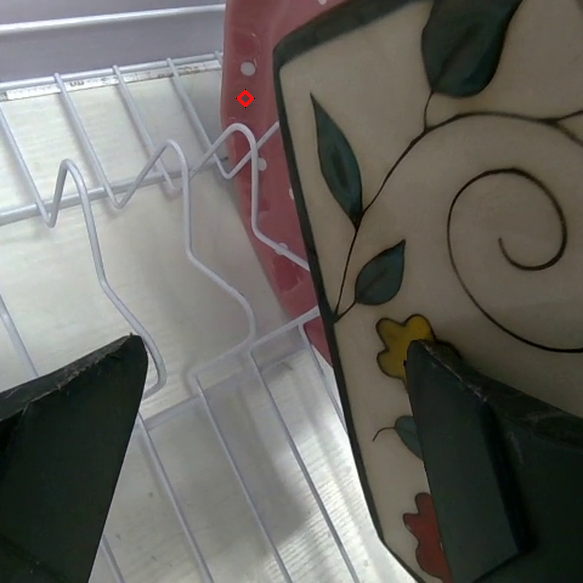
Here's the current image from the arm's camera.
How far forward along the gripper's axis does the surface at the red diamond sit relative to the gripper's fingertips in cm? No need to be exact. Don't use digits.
twelve centimetres
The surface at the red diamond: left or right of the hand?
left
